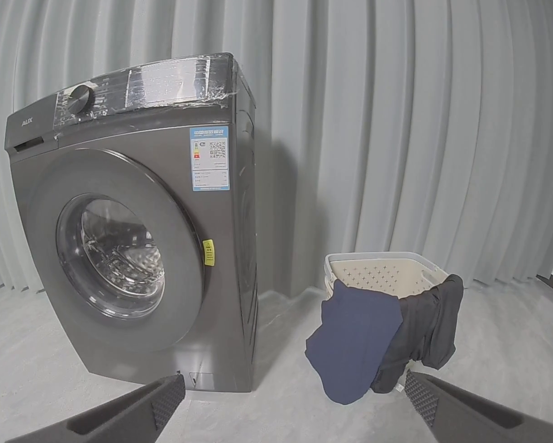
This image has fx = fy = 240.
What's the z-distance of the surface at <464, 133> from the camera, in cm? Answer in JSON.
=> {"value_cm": 88.9}
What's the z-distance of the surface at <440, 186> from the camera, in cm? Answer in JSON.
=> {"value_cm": 100.7}
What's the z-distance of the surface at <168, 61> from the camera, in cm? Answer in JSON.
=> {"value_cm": 35.7}
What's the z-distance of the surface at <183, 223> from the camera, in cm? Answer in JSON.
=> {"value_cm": 39.1}
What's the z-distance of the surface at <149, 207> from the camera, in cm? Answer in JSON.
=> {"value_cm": 39.3}
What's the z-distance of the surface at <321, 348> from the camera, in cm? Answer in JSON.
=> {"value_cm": 57.3}
